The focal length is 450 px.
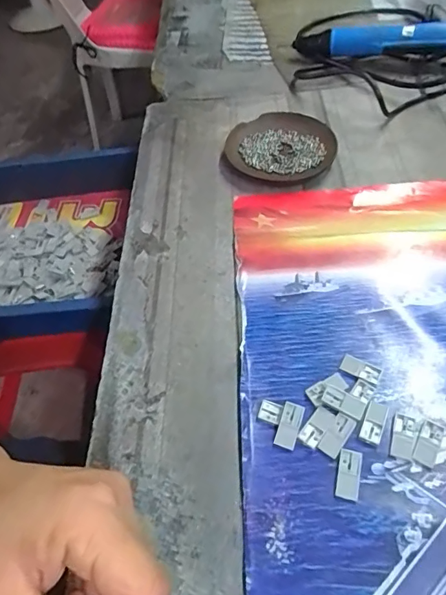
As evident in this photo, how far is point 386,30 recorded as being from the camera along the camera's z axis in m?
0.52

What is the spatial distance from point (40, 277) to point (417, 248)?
0.48 m

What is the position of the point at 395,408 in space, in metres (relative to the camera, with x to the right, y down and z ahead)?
(0.115, 0.074, 0.304)

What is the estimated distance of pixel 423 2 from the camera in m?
0.63

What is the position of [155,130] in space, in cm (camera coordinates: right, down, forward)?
(-8.2, -20.1, 53.6)

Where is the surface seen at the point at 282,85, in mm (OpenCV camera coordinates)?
(78, -280, 578)

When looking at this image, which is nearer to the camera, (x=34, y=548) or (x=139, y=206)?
(x=34, y=548)

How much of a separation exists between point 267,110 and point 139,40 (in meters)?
0.92

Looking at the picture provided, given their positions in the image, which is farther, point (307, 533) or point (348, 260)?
point (348, 260)

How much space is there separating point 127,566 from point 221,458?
126mm

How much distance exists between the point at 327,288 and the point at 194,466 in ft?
0.56

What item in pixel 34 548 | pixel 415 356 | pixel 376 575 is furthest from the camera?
pixel 415 356

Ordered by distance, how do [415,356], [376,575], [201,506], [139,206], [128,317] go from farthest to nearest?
[139,206] > [128,317] > [415,356] > [201,506] > [376,575]

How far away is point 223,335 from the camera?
355 mm

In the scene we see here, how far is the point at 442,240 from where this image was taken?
15.17 inches

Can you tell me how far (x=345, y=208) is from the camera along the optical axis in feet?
1.39

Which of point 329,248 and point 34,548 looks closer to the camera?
point 34,548

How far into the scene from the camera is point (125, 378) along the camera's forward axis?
34.2 centimetres

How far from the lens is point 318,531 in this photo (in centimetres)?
27.1

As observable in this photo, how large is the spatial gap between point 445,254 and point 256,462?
9.18 inches

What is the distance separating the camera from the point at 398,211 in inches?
16.31

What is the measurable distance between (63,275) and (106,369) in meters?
0.31

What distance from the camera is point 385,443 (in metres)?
0.29
